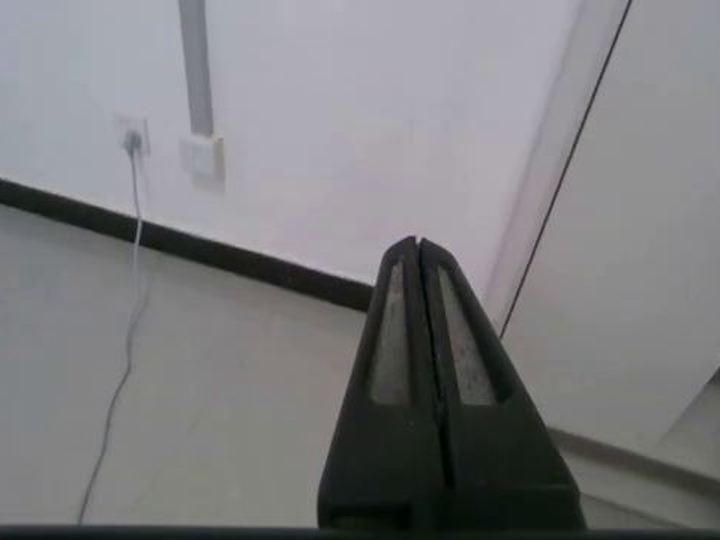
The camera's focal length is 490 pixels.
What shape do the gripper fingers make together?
They form a tall wedge that narrows towards the top.
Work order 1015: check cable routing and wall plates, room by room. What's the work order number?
1015
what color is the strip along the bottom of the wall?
Black or very dark
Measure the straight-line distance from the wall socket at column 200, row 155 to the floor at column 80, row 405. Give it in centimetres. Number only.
49.9
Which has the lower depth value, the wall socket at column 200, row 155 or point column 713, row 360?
point column 713, row 360
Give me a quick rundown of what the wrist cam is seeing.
The gripper's two dark fingers point up into the frame from the bottom, in front of a plain room with a pale floor and a white wall. On the left a cable hangs from a wall plate and trails over the floor. A large pale panel with a dark edge line stands on the right.
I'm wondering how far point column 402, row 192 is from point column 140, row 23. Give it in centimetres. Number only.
54.3
